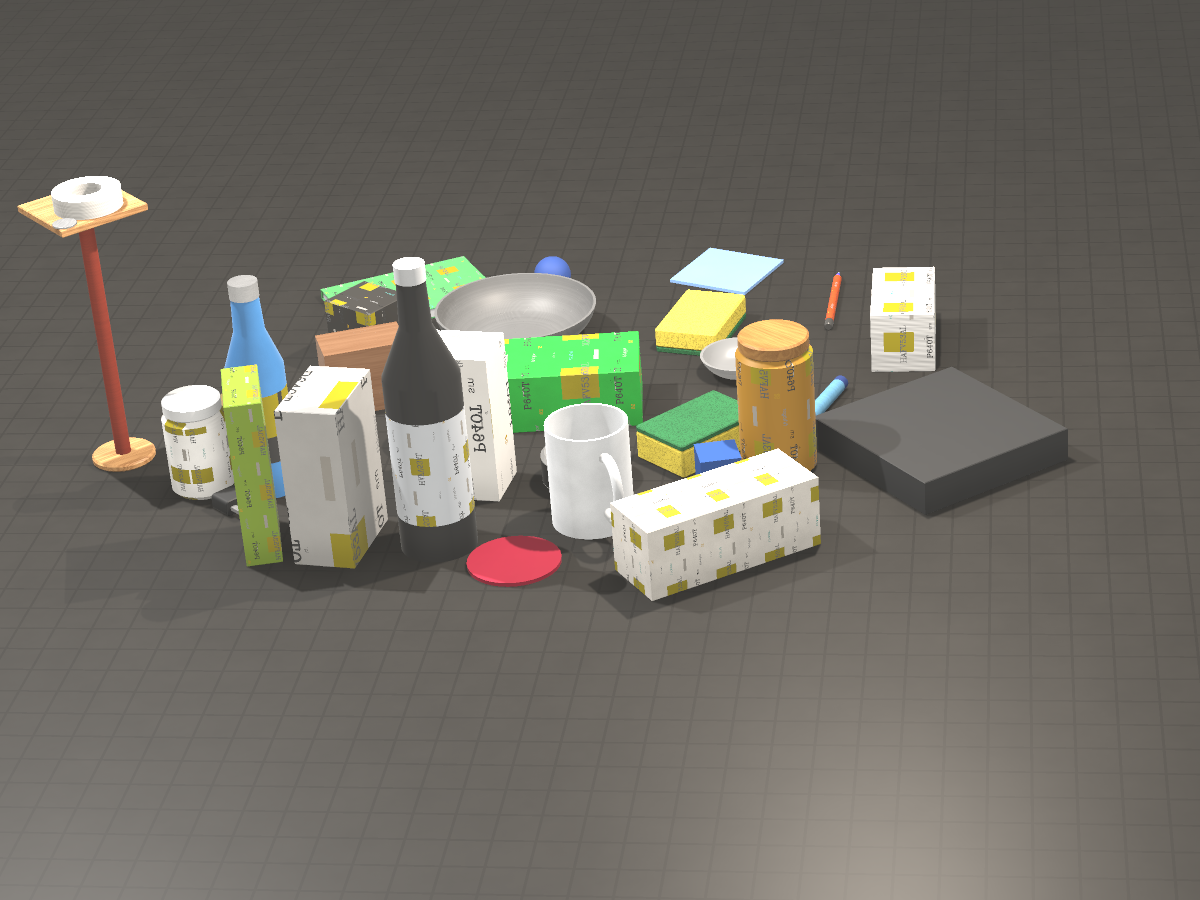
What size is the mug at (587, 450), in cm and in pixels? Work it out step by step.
Actual span ≈ 13.5 cm
Edge pixels: (584, 403), (594, 538)
Apparent span = √((594 − 584)² + (538 − 403)²) = 135 px
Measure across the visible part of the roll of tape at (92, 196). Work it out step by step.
Actual span ≈ 6.9 cm
Edge pixels: (52, 202), (121, 193)
Apparent span = √((121 − 52)² + (202 − 193)²) = 70 px
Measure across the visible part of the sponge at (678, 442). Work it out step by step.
Actual span ≈ 10.5 cm
Edge pixels: (644, 458), (737, 416)
Apparent span = √((737 − 644)² + (458 − 416)²) = 102 px
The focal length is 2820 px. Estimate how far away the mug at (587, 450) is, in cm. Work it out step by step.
Depth = focal length × actual span / apparent span = 2820 × 13.5 / 135 = 282.0 cm
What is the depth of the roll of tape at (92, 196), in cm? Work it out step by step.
Depth = focal length × actual span / apparent span = 2820 × 6.9 / 70 = 278.0 cm
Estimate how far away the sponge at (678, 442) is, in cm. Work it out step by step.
Depth = focal length × actual span / apparent span = 2820 × 10.5 / 102 = 290.3 cm
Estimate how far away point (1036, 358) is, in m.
3.042
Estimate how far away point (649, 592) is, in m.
2.643
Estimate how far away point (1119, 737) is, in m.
2.388
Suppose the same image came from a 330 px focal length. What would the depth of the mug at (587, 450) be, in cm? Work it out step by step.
Depth = focal length × actual span / apparent span = 330 × 13.5 / 135 = 33.0 cm
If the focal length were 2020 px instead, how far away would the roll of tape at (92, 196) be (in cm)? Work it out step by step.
Depth = focal length × actual span / apparent span = 2020 × 6.9 / 70 = 199.1 cm
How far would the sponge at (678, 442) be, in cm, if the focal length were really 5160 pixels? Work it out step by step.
Depth = focal length × actual span / apparent span = 5160 × 10.5 / 102 = 531.2 cm
